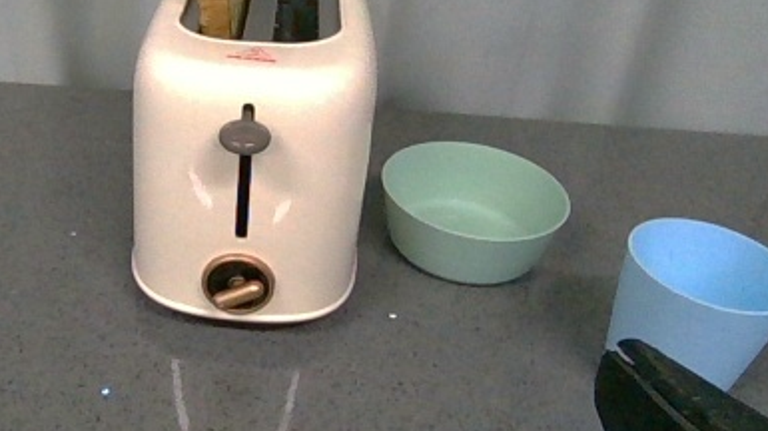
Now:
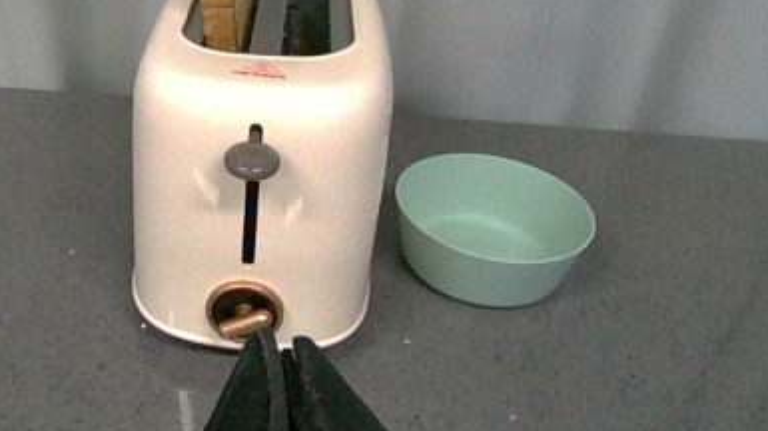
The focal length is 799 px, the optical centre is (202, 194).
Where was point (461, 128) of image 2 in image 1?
[448, 121]
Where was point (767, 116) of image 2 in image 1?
[739, 110]
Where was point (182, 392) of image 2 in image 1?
[178, 360]
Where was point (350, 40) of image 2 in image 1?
[336, 29]
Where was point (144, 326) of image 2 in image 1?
[143, 300]
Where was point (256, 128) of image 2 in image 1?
[248, 108]
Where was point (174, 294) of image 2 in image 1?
[171, 267]
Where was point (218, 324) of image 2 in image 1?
[213, 295]
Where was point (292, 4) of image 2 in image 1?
out of view
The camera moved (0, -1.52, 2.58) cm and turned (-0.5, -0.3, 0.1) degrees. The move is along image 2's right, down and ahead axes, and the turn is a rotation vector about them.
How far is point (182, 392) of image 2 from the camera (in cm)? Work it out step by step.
In image 1: (178, 360)
Lens distortion: small
With the camera's turn undone = (178, 360) rotated by (0.5, 0.3, -0.1) degrees = (183, 353)
Disparity in y = 353 - 392 = -39 px
Pixels from centre = 353 - 194 = 159 px
Depth = (focal length * move down - pixels from centre * move ahead) / disparity = (799 * (-1.52) - 159 * 2.58) / (-39) = (-1214.48 - 410.22) / (-39) = -1624.7 / (-39) = 41.7 cm
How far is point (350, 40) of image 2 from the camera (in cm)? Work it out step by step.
In image 1: (336, 29)
Lens distortion: small
With the camera's turn undone = (336, 29) rotated by (0.5, 0.3, -0.1) degrees = (340, 21)
Disparity in y = 21 - 40 = -19 px
Pixels from centre = 21 - 194 = -173 px
Depth = (focal length * move down - pixels from centre * move ahead) / disparity = (799 * (-1.52) - (-173) * 2.58) / (-19) = (-1214.48 - (-446.34)) / (-19) = -768.14 / (-19) = 40.4 cm
